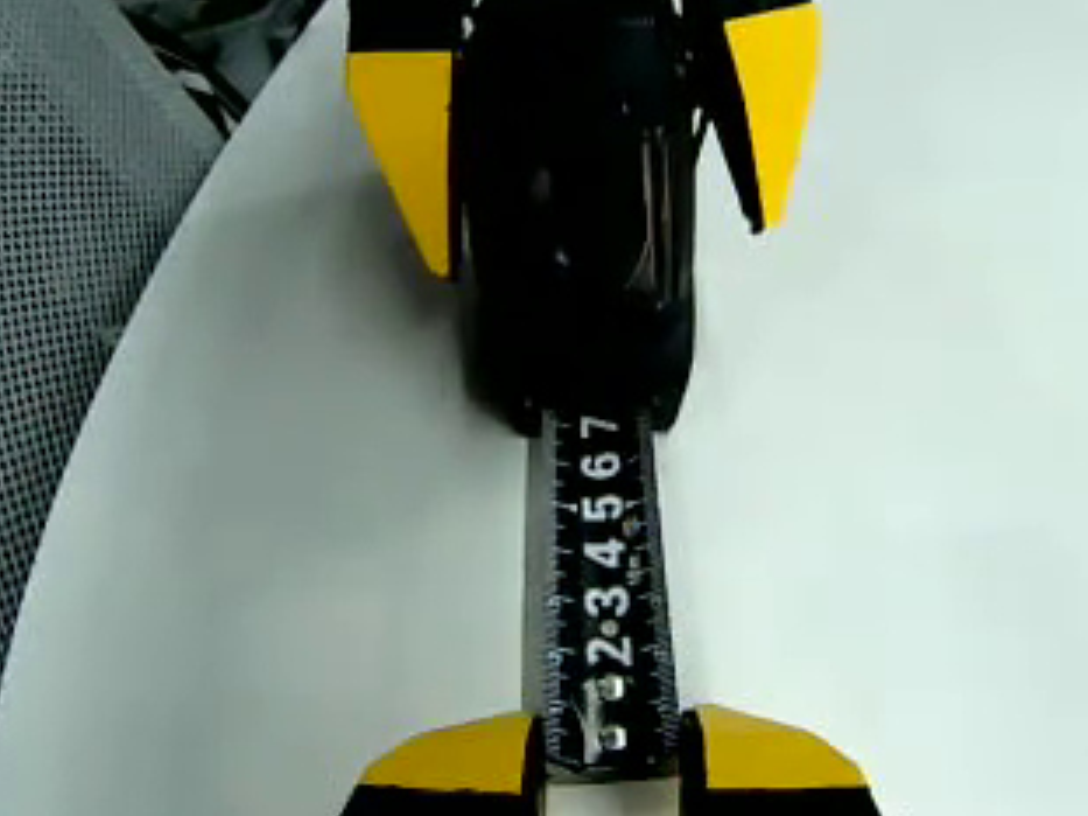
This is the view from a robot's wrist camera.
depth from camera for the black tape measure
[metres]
About 0.125 metres from the camera.

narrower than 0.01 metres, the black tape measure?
No.

